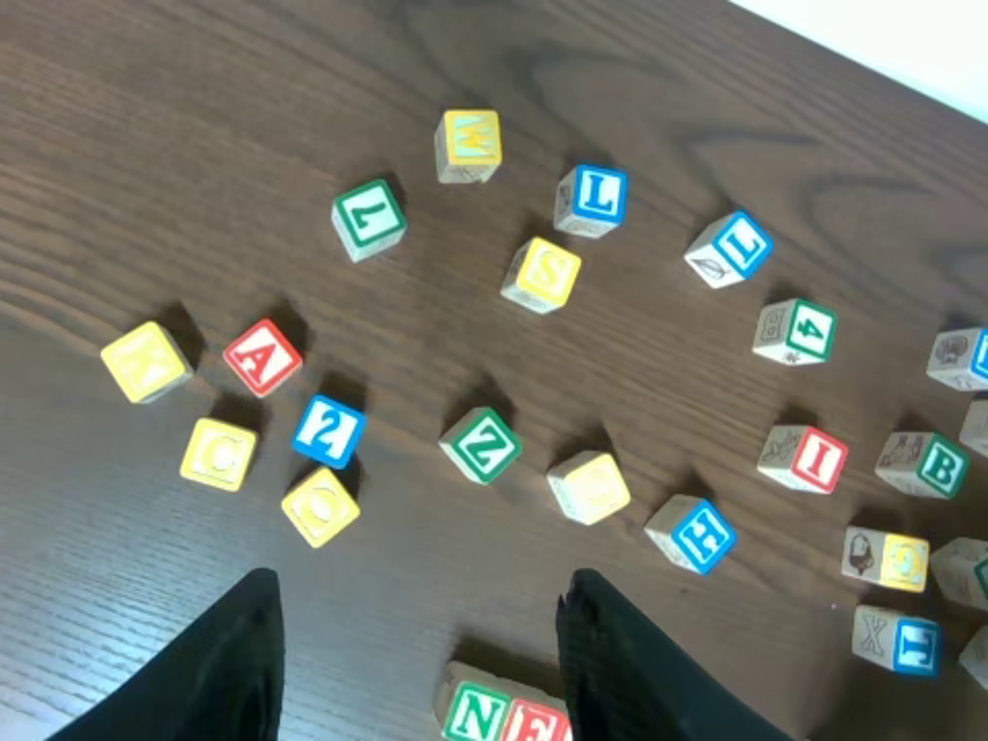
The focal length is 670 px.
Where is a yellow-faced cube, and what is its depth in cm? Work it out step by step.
Position in the image: (145, 359)
Edges: (126, 333), (164, 390)
Apparent span = √((164 - 126)² + (390 - 333)²) = 69 px
Actual span ≈ 3.3 cm
Depth = focal length · actual span / apparent span = 670 · 3.3 / 69 = 32.0 cm
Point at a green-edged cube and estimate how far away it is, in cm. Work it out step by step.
Position in the image: (367, 215)
Edges: (354, 191), (383, 249)
Apparent span = √((383 - 354)² + (249 - 191)²) = 65 px
Actual span ≈ 3.4 cm
Depth = focal length · actual span / apparent span = 670 · 3.4 / 65 = 35.0 cm
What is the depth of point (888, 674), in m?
0.414
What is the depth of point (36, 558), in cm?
33.9
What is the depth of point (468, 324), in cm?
38.6
